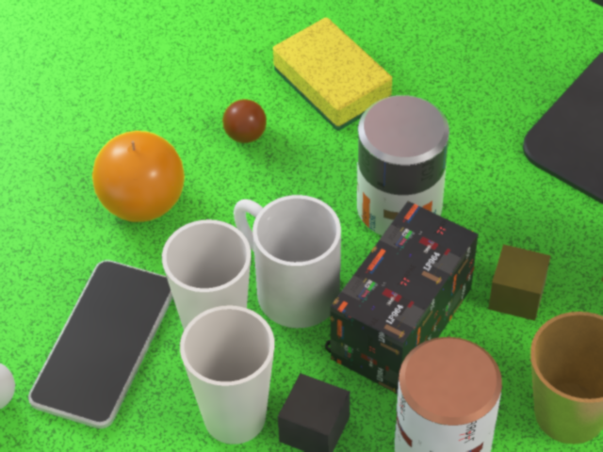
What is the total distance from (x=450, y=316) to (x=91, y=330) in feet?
0.969

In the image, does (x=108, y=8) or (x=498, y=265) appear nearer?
(x=498, y=265)

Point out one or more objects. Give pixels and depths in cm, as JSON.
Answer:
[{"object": "box", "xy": [401, 294], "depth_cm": 117.0}, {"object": "can", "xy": [448, 397], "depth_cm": 107.9}]

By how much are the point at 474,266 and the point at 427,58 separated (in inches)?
9.53

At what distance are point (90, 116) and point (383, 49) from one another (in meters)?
0.283

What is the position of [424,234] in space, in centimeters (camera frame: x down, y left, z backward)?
(0.6, -9.8, -120.4)

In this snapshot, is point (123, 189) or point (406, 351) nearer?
point (406, 351)

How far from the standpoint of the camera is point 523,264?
4.046 feet

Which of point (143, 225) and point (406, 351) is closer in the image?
point (406, 351)

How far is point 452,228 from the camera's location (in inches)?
47.53

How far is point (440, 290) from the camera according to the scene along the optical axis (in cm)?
117.5

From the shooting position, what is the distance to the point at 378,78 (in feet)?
4.491

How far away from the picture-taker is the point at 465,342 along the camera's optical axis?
43.57 inches

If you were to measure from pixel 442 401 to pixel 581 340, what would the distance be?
0.501ft

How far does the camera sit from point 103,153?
128.1 centimetres

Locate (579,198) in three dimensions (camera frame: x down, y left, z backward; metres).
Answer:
(-0.024, -0.244, -1.323)

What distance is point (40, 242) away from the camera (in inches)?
51.35

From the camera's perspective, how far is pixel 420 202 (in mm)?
1258
